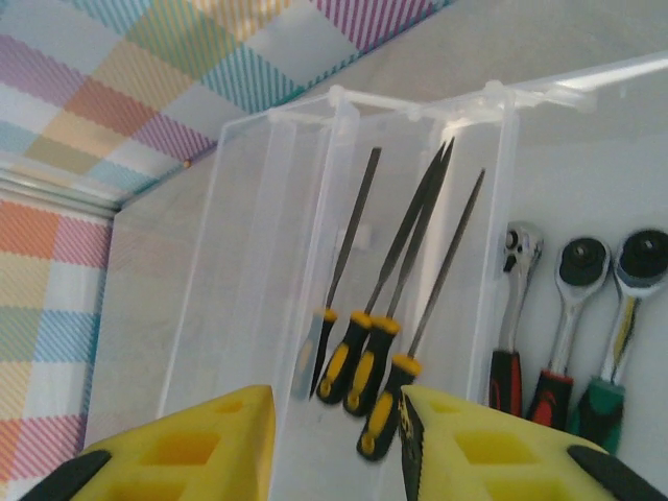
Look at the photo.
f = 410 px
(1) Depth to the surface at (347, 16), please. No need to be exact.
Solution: About 40 centimeters
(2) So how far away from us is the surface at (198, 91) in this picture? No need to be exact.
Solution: About 50 centimeters
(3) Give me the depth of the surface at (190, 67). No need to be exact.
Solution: About 46 centimeters
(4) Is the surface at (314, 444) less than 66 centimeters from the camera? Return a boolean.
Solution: True
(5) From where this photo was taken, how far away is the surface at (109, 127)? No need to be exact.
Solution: About 57 centimeters
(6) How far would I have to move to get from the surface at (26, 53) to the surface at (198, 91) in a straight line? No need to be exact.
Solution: About 18 centimeters
